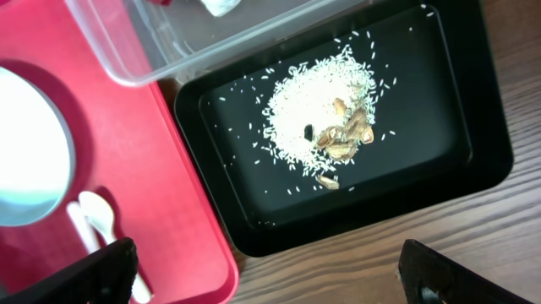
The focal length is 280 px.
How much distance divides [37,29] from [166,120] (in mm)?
164

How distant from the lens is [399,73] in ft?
0.87

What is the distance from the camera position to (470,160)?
27.5 cm

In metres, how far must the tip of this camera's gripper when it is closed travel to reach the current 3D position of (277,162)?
0.20

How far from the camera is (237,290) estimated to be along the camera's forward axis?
0.34 meters

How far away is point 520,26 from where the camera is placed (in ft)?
0.82

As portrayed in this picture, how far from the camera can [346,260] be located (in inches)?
12.41

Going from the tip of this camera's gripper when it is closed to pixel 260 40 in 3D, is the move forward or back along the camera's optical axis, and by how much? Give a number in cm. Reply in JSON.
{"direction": "forward", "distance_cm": 9.2}

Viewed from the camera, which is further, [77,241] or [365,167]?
[77,241]

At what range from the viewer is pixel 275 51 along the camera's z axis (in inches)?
10.35

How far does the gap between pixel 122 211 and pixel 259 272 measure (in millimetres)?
177

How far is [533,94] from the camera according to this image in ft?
0.86

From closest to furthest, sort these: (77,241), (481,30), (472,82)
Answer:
(481,30), (472,82), (77,241)

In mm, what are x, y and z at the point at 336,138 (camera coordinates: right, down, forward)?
(69, -13, 277)

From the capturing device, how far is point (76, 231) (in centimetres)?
33.5

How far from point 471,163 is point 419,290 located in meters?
0.25

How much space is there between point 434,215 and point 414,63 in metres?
0.16

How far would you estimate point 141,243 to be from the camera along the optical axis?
13.00 inches

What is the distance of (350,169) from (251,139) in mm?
109

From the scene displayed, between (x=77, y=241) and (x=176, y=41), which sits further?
(x=77, y=241)

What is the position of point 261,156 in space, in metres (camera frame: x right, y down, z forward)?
(-0.007, 0.006, 0.294)

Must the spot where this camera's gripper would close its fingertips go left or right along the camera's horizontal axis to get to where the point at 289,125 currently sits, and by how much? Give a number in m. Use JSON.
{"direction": "right", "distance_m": 0.022}

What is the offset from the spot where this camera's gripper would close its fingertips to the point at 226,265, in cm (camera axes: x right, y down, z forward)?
(-5.0, 10.2, 23.2)

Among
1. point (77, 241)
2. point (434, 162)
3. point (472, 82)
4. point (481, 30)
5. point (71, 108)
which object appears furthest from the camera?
point (77, 241)

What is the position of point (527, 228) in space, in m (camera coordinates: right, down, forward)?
(0.276, 0.082, 0.289)

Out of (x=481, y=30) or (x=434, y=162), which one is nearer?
(x=481, y=30)

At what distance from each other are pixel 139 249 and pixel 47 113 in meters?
0.19
